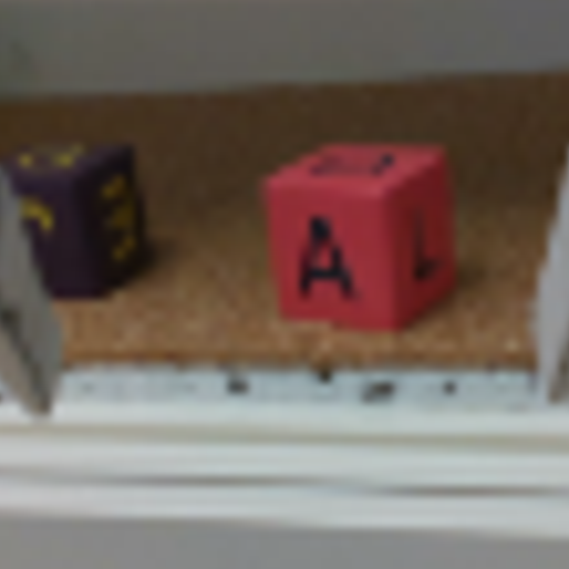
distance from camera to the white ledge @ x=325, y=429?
Somewhere near 9.6 inches.
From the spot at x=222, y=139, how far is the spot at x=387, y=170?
It's about 8.2 inches.
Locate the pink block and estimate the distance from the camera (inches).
x=356, y=232, 9.9 inches
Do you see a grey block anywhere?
No
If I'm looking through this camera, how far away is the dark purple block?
Close to 11.6 inches.
